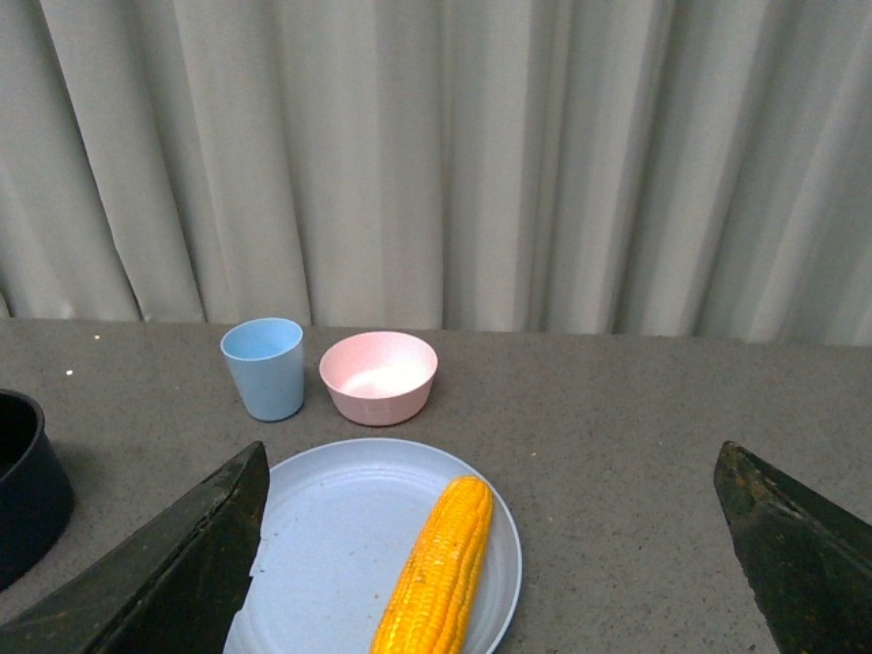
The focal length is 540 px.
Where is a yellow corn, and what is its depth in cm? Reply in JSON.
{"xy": [425, 620], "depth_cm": 31.3}
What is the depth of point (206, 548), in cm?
7.7
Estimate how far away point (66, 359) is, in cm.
65.0
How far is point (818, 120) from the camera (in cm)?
55.9
